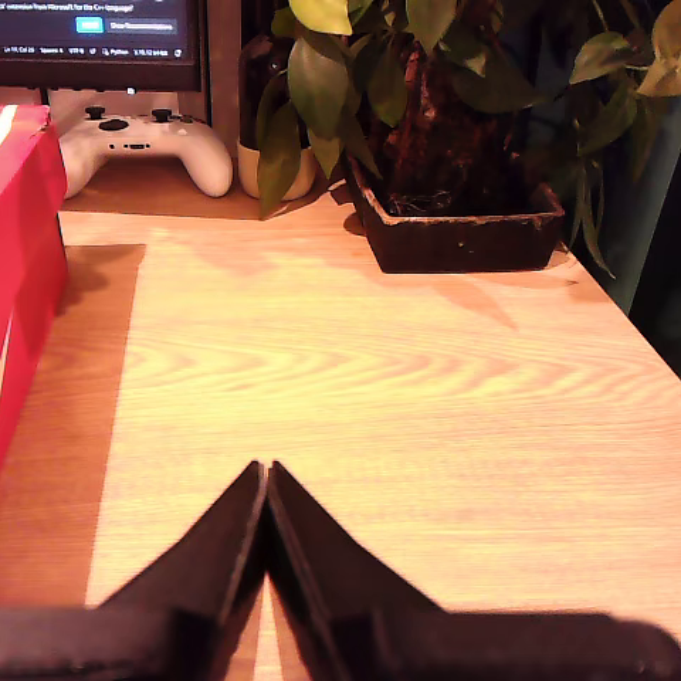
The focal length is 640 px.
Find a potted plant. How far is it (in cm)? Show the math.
Position in the image: (453, 236)
Edge pixels: (257, 135), (653, 135)
Size in pixels = 653 - 257 = 396 px
Real size ≈ 25.7 cm
Depth = focal length × real size / size in pixels = 640 × 25.7 / 396 = 41.5 cm
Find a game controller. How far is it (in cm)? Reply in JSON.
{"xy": [148, 141], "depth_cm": 54.6}
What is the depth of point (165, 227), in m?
0.504
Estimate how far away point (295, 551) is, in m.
0.093
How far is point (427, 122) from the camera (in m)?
0.451
